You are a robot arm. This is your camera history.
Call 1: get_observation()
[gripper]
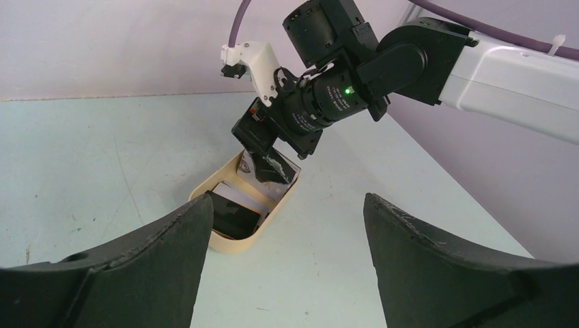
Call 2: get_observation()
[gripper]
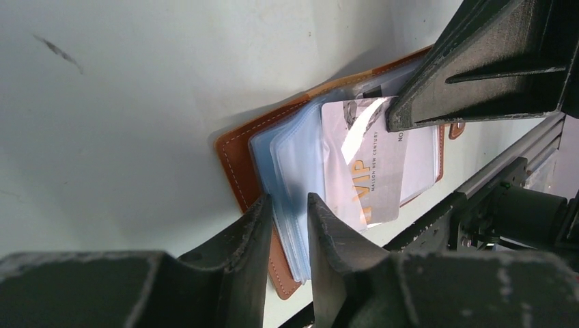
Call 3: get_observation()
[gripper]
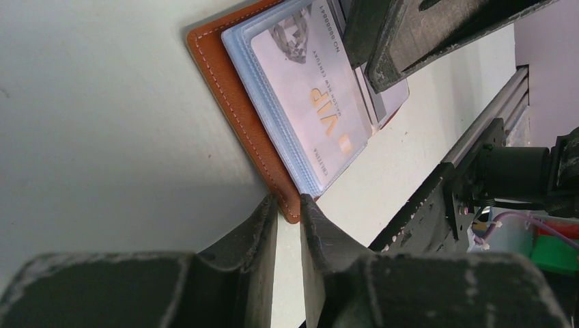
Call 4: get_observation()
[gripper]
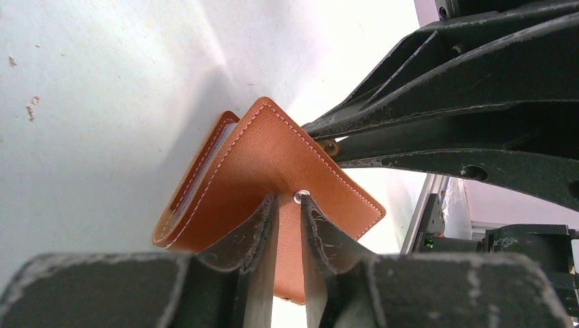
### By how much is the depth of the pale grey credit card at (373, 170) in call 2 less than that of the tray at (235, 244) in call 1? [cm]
18.9cm

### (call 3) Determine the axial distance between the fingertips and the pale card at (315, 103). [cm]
Around 4.1cm

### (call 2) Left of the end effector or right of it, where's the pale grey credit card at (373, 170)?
Right

